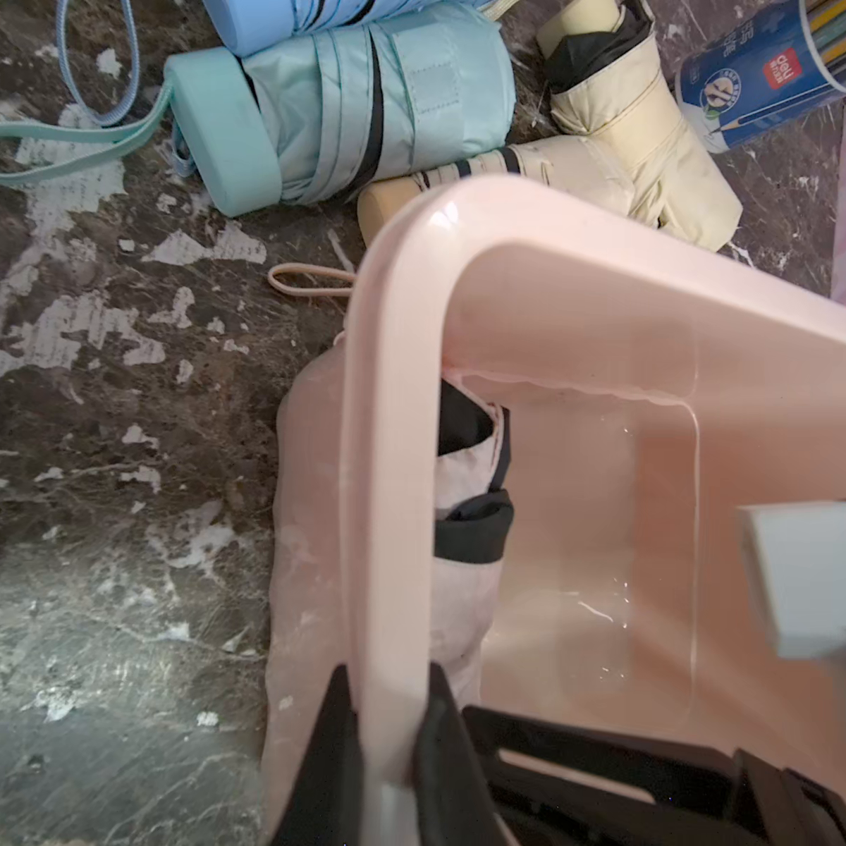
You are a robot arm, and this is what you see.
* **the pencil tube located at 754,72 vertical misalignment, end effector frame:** 13.5 cm up
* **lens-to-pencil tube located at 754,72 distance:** 28.1 cm
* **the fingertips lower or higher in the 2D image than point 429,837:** higher
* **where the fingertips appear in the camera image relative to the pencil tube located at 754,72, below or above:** below
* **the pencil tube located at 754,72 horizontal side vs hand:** right
